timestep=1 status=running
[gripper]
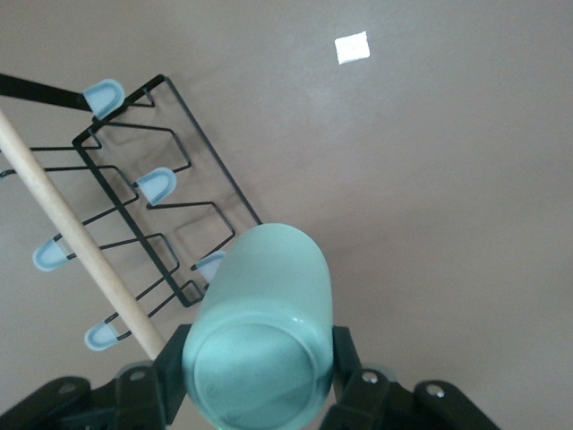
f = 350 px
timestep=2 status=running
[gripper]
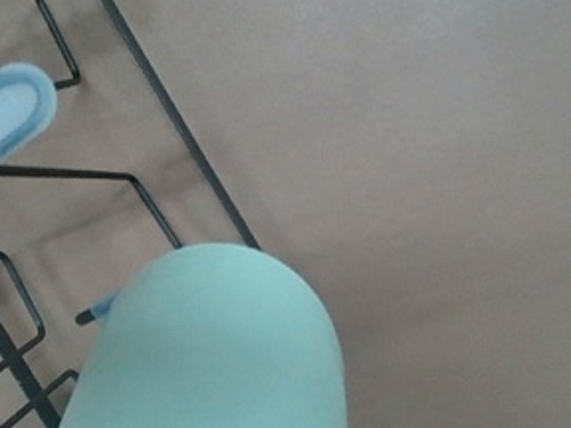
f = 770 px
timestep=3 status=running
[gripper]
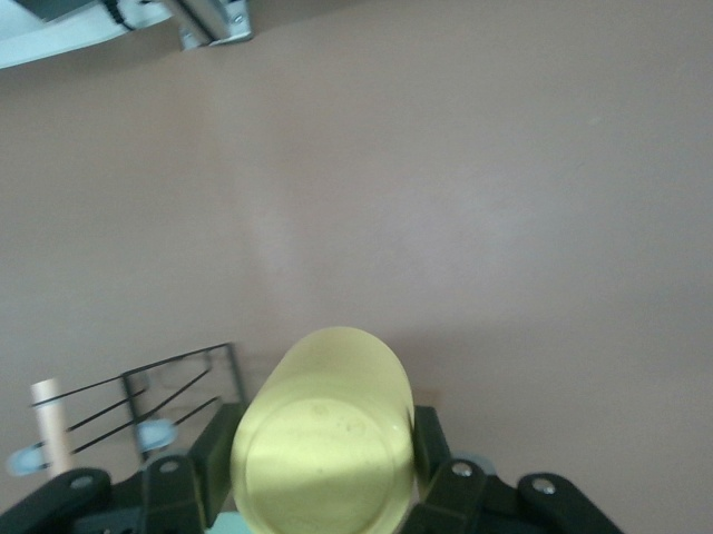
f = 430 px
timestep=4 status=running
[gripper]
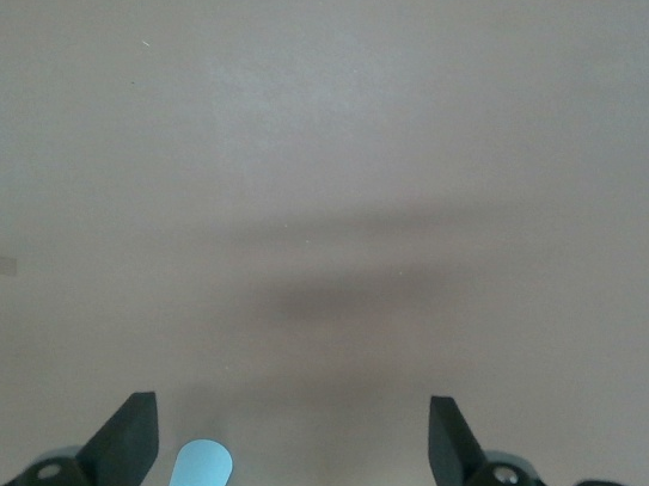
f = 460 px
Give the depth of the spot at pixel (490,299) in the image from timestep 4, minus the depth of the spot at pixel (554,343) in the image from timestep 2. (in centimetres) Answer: 24.7 cm
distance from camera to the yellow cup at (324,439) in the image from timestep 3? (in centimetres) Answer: 12.6 cm
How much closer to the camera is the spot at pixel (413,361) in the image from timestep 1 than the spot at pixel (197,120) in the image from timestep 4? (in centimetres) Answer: 13.8 cm
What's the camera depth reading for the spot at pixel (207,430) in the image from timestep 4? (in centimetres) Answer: 62.4 cm
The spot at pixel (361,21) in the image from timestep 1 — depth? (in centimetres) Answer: 34.0 cm
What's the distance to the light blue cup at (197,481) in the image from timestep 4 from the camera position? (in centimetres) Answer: 55.4 cm
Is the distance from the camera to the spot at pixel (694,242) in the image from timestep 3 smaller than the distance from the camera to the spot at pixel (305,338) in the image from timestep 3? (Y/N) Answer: N
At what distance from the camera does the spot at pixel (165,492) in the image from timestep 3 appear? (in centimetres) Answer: 10.4 cm
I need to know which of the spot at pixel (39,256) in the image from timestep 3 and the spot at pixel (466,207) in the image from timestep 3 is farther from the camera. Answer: the spot at pixel (39,256) in the image from timestep 3
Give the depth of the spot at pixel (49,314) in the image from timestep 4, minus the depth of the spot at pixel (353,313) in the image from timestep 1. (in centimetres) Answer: 18.9 cm
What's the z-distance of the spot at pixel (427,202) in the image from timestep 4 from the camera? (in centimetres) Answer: 56.2 cm
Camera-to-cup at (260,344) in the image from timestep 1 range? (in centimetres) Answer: 11.8 cm
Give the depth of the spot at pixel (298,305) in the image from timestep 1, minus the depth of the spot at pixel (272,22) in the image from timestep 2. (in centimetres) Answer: -20.8 cm
